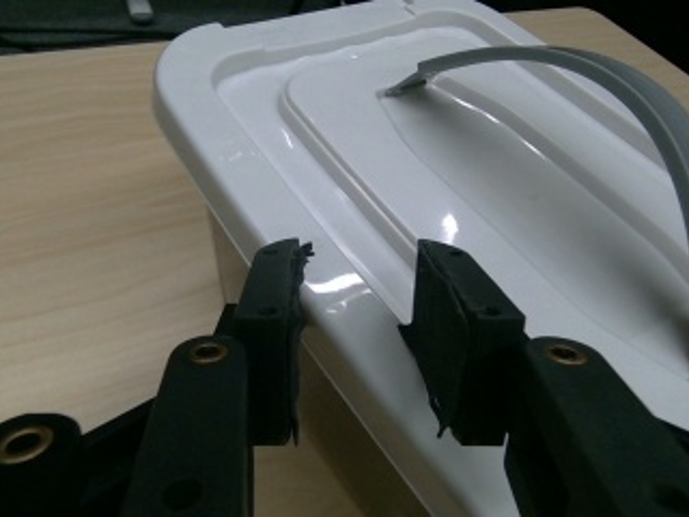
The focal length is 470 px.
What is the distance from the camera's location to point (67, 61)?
0.348 m

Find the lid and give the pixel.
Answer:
[511, 205]

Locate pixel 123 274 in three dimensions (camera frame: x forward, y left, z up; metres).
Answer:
(0.250, 0.121, -0.009)

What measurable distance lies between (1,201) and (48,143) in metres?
0.054

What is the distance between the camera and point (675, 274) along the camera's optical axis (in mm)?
139

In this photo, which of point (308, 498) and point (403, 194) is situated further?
point (308, 498)

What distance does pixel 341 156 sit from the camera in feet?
0.479

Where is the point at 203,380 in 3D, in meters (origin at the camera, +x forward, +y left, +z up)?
(0.061, 0.019, -0.016)

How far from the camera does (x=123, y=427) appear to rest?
6.2 cm

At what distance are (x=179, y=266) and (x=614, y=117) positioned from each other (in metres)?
0.218

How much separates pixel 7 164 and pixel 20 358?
5.36 inches

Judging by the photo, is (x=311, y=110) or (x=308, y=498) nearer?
(x=311, y=110)

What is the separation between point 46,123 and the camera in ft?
1.002

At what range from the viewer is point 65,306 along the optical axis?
0.762ft

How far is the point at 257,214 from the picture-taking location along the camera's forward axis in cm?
11.3

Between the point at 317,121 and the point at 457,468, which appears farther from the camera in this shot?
the point at 317,121

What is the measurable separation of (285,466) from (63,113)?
27.8 cm

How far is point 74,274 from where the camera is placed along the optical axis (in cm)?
24.4
